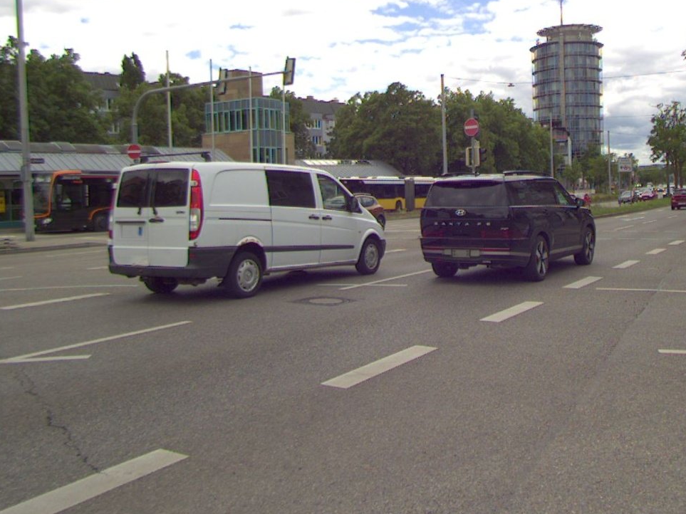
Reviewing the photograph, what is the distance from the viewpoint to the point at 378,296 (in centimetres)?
940

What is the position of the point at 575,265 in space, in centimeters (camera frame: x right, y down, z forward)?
(415, 17, 1215)

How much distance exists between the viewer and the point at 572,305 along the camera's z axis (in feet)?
27.0

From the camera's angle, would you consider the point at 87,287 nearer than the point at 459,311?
No

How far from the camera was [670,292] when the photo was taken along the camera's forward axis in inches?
349

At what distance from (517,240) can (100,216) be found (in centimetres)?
583

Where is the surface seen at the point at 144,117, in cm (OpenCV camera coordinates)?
(-1987, -1372, 7330)

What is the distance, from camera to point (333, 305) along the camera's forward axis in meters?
8.62

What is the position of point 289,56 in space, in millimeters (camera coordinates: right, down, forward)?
(-1913, -6997, 25392)

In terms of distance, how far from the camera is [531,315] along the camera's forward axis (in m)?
7.83

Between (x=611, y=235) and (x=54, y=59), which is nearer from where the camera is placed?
(x=611, y=235)

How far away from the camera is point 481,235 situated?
9.89 meters

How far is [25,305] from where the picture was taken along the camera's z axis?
376 inches

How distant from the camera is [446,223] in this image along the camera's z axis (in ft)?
32.9

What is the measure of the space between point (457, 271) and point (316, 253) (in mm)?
2410

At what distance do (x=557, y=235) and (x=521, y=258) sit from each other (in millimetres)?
1763

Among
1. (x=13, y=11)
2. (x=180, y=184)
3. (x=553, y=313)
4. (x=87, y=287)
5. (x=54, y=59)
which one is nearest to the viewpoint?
(x=553, y=313)

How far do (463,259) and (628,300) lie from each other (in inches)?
94.1

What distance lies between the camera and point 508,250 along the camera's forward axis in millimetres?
10244

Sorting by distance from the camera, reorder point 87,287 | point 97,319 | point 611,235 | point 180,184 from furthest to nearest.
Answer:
1. point 611,235
2. point 87,287
3. point 180,184
4. point 97,319

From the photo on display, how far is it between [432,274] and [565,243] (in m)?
2.87

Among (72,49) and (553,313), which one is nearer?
(553,313)

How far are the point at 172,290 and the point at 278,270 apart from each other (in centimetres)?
251
